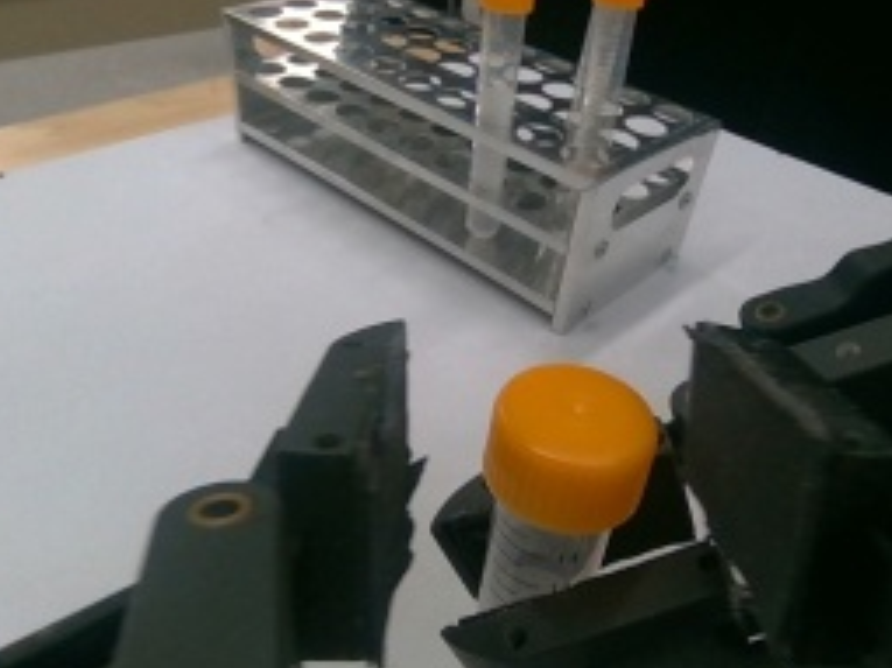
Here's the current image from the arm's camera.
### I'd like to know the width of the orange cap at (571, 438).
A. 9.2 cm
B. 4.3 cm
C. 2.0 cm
C

